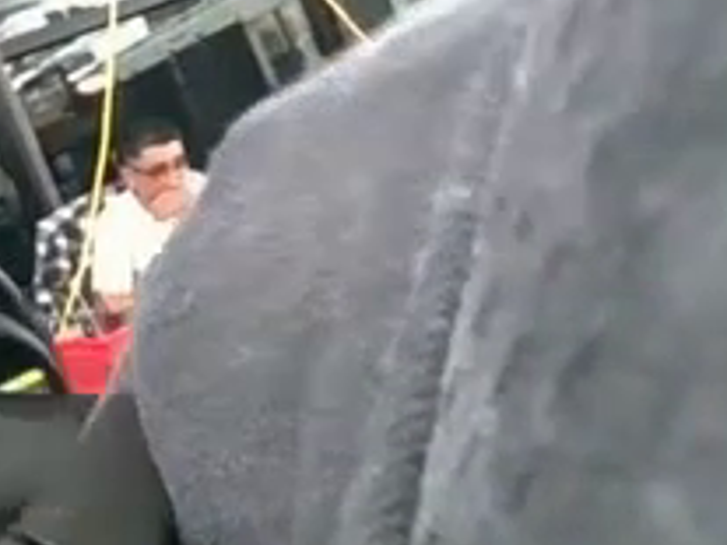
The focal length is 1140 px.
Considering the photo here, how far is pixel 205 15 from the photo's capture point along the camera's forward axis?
4.11 meters

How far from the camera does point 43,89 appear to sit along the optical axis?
377.3 cm

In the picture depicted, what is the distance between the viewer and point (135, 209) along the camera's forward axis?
3284 millimetres

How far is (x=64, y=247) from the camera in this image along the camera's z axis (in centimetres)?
314.7

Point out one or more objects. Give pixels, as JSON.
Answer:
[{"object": "cap", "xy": [711, 311]}]
